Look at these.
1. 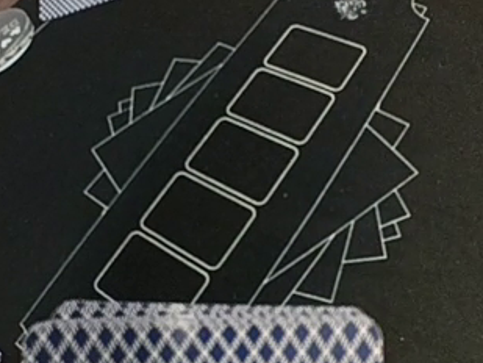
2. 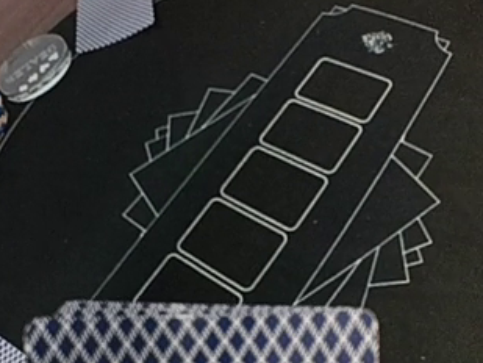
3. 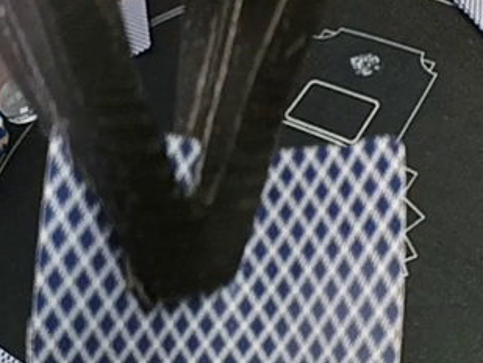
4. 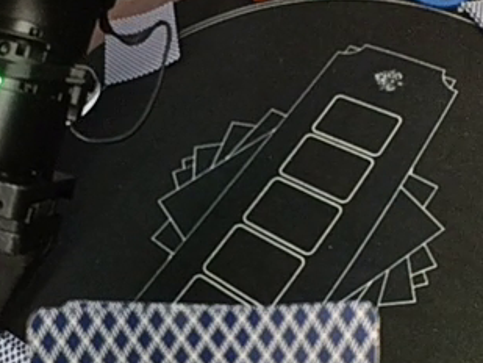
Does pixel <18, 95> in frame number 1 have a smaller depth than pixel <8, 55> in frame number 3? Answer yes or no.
no
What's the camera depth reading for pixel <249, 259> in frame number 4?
approx. 27.2 centimeters
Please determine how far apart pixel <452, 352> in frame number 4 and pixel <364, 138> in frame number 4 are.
approx. 13.3 centimeters
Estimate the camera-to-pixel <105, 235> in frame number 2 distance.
approx. 26.8 centimeters
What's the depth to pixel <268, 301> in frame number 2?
approx. 22.8 centimeters
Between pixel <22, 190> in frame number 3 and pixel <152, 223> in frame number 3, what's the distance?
approx. 28.3 centimeters
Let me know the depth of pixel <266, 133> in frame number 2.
approx. 27.9 centimeters
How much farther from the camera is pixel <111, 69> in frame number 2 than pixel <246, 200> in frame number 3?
26.2 centimeters
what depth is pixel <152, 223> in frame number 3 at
approx. 7.1 centimeters
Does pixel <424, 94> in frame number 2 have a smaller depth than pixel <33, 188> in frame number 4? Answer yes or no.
no
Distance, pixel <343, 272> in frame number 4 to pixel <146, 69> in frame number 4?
approx. 22.2 centimeters
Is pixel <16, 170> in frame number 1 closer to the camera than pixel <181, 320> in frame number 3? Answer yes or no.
no
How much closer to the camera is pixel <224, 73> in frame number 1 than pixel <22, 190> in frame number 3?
4.6 centimeters
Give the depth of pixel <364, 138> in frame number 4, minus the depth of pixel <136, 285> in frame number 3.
22.7 centimeters
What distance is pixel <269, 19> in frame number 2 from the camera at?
approx. 32.9 centimeters
